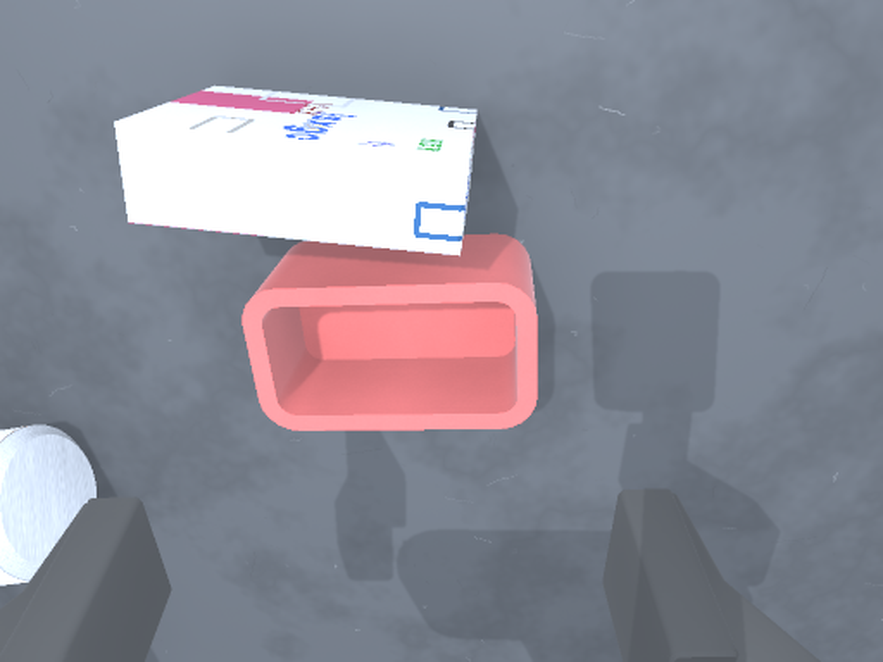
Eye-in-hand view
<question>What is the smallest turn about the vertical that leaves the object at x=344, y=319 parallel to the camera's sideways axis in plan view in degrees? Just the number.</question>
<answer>4</answer>
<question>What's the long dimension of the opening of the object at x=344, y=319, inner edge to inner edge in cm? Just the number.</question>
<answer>7</answer>
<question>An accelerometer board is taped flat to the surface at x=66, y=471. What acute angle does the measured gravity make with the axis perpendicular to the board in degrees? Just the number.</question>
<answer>90</answer>
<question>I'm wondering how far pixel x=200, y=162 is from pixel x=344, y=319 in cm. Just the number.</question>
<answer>8</answer>
